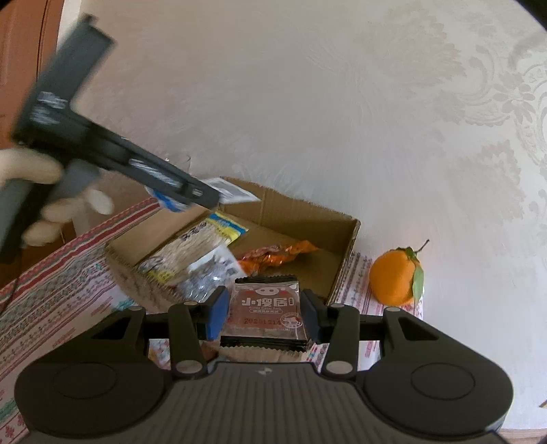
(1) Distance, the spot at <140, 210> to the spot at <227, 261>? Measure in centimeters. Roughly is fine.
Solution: 26 centimeters.
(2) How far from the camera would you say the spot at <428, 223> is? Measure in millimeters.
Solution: 339 millimeters.
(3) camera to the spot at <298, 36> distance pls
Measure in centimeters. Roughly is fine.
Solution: 30 centimeters.
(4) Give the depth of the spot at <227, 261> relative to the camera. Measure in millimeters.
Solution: 320 millimeters.
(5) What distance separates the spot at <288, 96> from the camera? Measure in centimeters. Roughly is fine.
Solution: 35 centimeters.
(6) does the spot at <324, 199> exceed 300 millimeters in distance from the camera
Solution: Yes.
